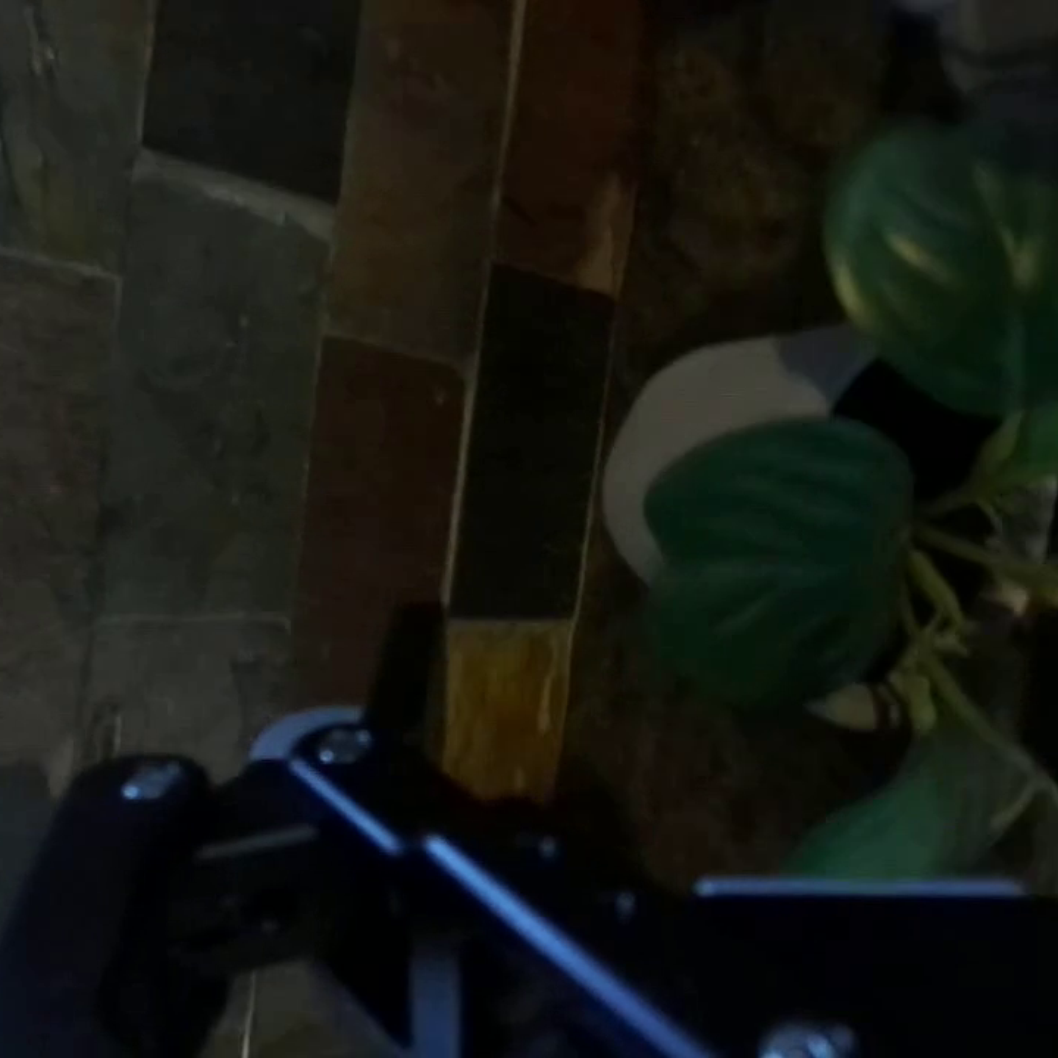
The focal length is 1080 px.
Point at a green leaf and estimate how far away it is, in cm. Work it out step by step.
Pixel: (778, 509)
Edge pixels: (776, 424), (784, 704)
Span in pixels = √((784 − 776)² + (704 − 424)²) = 280 px
Real span ≈ 4.7 cm
Distance from the camera = focal length × real span / span in pixels = 1080 × 4.7 / 280 = 18.1 cm
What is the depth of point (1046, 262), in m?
0.157
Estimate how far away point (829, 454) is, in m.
0.170
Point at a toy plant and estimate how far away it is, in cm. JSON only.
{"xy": [994, 222], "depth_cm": 15.8}
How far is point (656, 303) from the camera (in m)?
0.312
